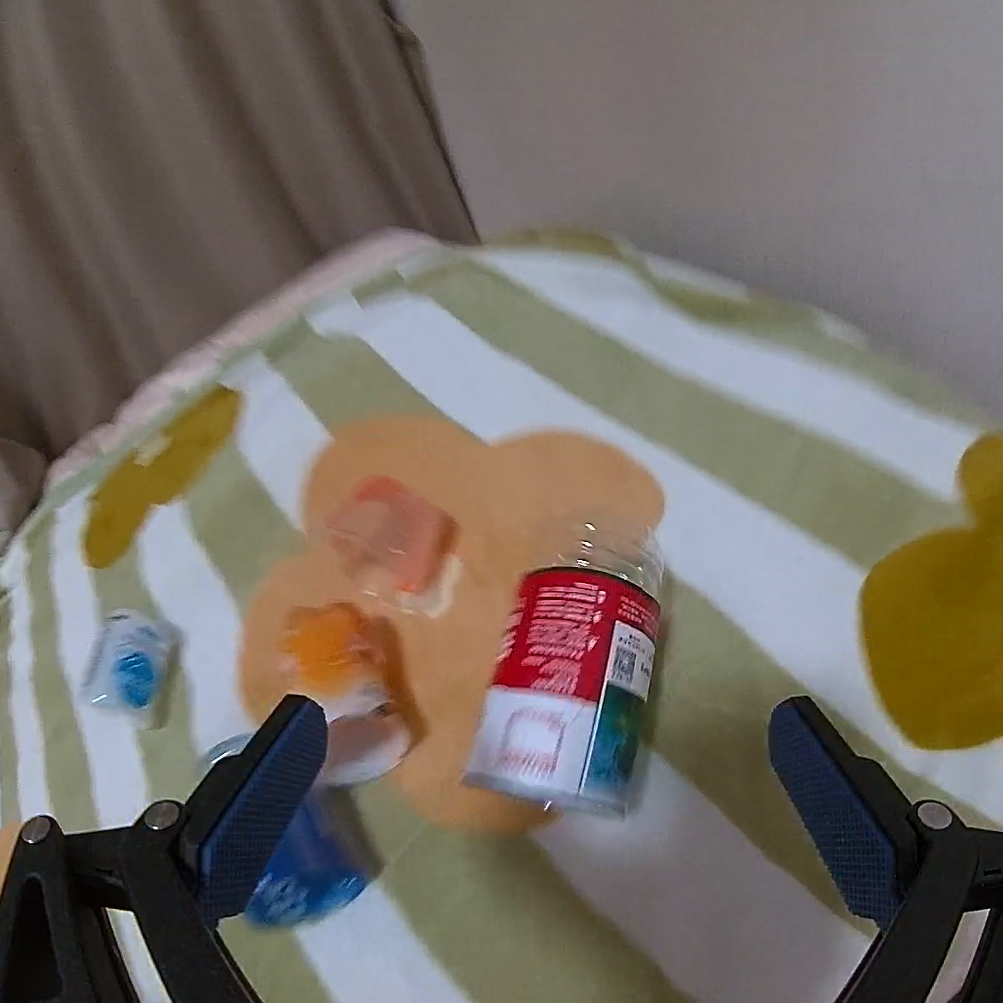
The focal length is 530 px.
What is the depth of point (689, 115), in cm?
39.9
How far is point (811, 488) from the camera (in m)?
0.265
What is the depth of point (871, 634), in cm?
21.2
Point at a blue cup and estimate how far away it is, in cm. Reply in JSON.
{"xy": [305, 884], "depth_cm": 18.3}
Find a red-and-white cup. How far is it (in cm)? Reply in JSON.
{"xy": [579, 679], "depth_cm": 18.8}
